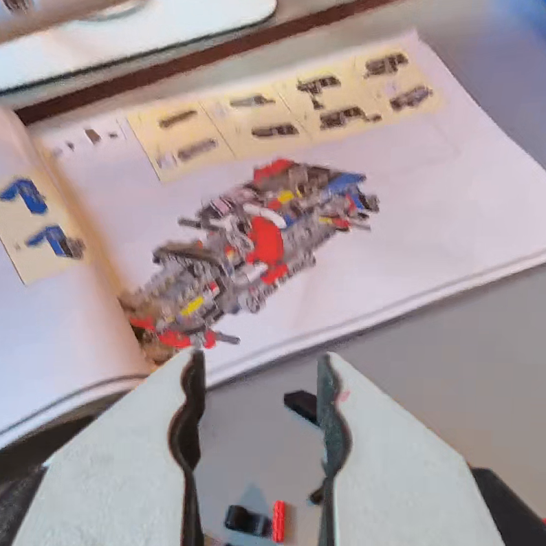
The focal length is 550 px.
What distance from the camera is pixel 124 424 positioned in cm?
9.9

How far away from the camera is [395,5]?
454mm

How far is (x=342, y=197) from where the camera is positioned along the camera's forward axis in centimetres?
31.4

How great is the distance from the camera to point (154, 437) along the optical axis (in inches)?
3.75

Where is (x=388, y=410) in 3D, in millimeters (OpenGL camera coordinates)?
(22, -28, -105)

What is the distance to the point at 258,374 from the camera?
9.52 inches

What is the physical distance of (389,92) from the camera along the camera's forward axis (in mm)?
378

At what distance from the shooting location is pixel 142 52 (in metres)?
0.401

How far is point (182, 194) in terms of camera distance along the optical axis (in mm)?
308

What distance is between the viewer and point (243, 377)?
241 millimetres
